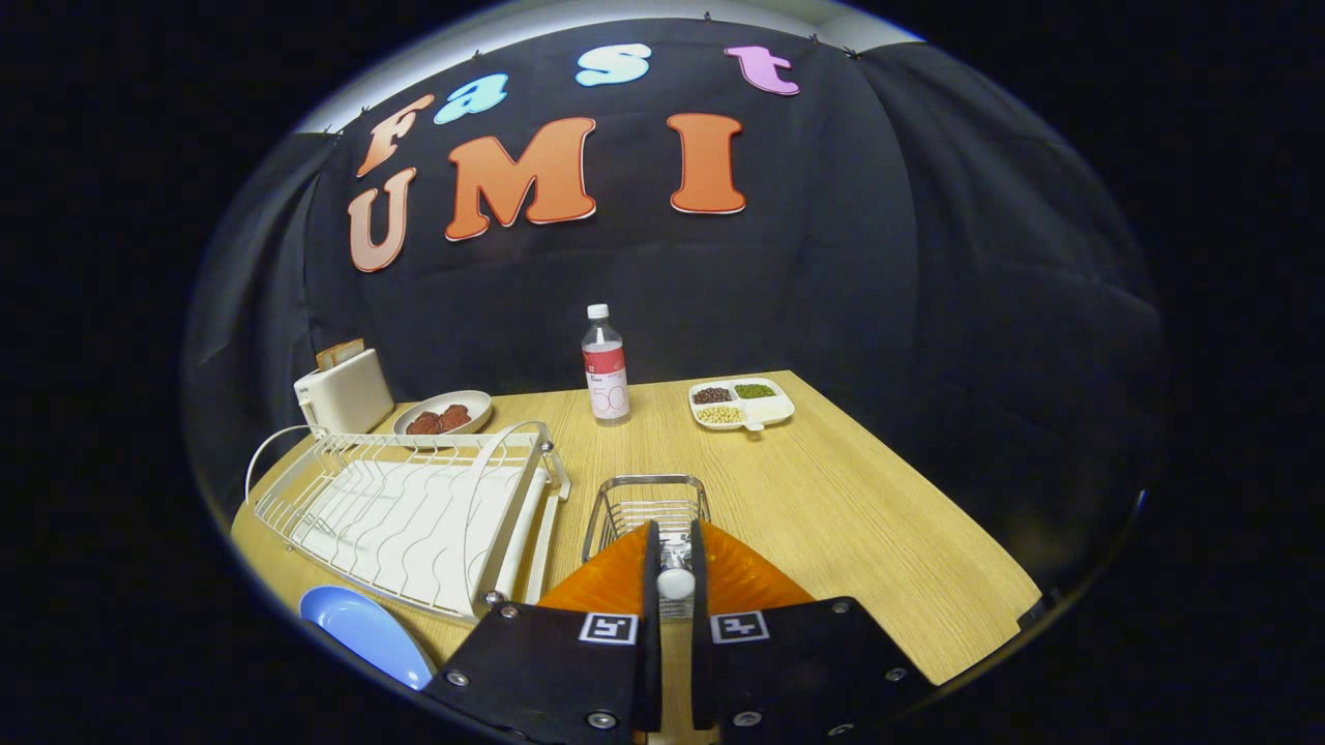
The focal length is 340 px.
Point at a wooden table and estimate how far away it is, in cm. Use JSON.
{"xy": [879, 516], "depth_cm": 25.5}
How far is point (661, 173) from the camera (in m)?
0.55
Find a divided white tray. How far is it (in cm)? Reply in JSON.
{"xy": [741, 404], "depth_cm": 49.4}
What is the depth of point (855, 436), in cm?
40.1
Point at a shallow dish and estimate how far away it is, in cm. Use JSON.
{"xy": [445, 412], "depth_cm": 51.5}
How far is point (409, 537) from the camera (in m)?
0.24
